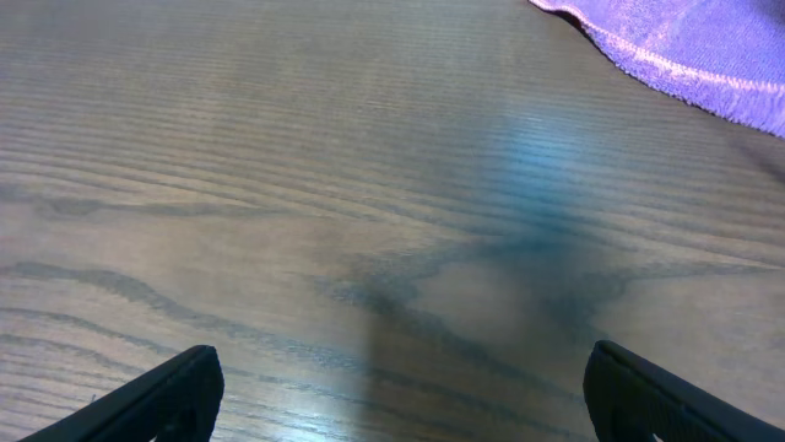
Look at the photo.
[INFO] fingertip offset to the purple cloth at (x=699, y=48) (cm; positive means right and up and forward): (+18.8, +6.1, +19.5)
